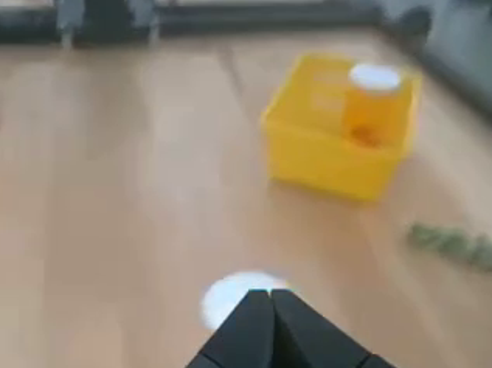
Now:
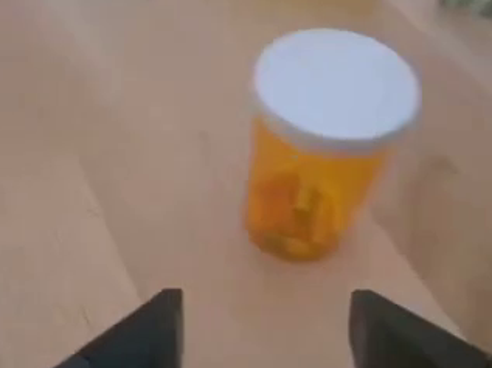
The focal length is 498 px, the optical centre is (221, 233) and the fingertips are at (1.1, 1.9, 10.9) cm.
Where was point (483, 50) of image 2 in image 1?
[428, 281]
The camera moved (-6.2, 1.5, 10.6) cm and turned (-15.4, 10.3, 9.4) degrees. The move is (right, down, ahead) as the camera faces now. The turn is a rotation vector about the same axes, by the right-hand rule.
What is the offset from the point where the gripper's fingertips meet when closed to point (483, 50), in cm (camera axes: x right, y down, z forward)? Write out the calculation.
In image 1: (428, 281)
Lens distortion: small
With the camera's turn undone = (428, 281) rotated by (15.4, -10.3, -9.4) degrees = (326, 121)
Parallax in x = 326 - 483 = -157 px
Pixels from centre = 326 - 221 = 105 px
Depth = (focal length · move right - pixels from centre · move ahead) / parallax = (498 · (-6.2) - 105 · 10.6) / (-157) = (-3087.6 - 1113) / (-157) = -4200.6 / (-157) = 26.8 cm
Right of the camera ≈ 14.3 cm
Down from the camera ≈ -10.0 cm
From the fingertips = (right, down, depth) - fingertips = (14.3, -10.0, 26.8) - (1.1, 1.9, 10.9) = (13.2, -11.9, 15.9) cm
Is that point where the fingertips would close? no
